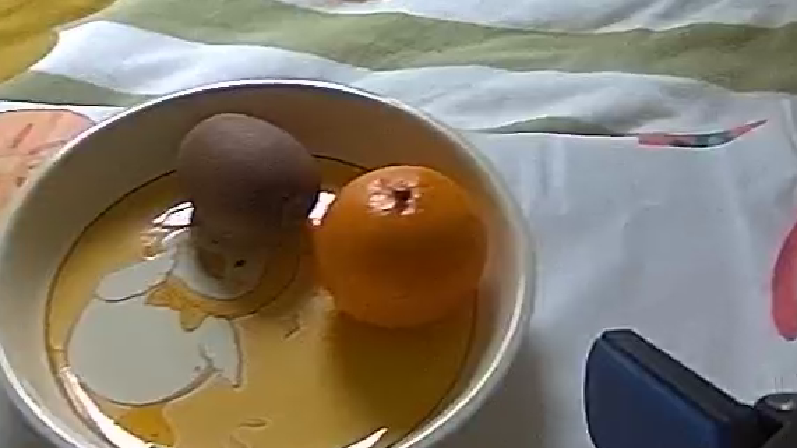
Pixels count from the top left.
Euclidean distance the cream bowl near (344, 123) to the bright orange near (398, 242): 9.8 cm
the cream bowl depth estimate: 43.8 cm
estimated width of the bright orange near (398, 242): 6.1 cm
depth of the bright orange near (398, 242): 34.8 cm
